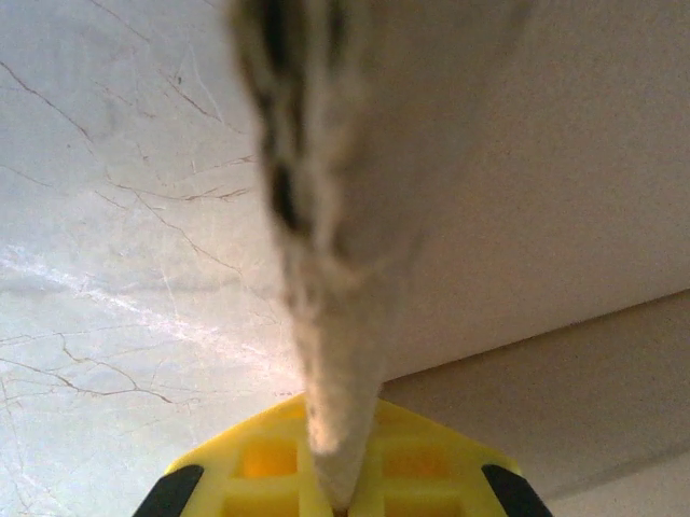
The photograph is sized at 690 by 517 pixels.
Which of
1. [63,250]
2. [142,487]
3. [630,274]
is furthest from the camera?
[630,274]

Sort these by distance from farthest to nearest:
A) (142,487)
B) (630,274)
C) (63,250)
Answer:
1. (630,274)
2. (142,487)
3. (63,250)

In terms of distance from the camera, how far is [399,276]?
139mm

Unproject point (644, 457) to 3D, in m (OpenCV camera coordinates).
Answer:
(0.112, 0.073, 0.154)

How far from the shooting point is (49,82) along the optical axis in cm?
9.7

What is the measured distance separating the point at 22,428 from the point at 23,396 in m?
0.01

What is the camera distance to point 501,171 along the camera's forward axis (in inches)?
5.40

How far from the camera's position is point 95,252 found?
0.372ft

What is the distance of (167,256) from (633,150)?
160mm

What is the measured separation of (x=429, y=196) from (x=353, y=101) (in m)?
0.04

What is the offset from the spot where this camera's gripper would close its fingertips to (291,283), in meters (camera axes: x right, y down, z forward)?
(-0.015, -0.028, 0.038)

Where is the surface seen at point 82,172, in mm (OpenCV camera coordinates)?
(-64, -22, 105)

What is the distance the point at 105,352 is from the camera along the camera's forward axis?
4.90 inches

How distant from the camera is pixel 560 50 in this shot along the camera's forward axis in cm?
12.8

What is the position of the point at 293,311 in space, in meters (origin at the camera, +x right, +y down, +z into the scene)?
(-0.014, 0.017, 0.135)

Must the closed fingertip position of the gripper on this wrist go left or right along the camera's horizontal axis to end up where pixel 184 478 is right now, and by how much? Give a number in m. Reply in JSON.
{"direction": "left", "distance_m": 0.023}

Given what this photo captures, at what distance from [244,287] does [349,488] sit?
0.08 metres

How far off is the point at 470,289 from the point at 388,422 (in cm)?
8.5

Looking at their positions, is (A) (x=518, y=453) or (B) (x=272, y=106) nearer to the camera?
(B) (x=272, y=106)

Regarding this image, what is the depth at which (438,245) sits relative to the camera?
14.0 cm

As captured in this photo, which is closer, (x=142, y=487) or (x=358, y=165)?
(x=358, y=165)

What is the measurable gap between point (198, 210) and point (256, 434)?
6.7cm

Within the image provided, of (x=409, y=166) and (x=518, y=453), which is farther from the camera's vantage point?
(x=518, y=453)

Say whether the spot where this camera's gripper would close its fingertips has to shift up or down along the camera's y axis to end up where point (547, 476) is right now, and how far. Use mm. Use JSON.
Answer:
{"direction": "down", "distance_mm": 43}

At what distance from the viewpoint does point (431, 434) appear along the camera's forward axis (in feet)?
0.24

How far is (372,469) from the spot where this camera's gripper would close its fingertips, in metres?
0.03

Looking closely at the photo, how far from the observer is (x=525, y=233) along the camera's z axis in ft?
0.49
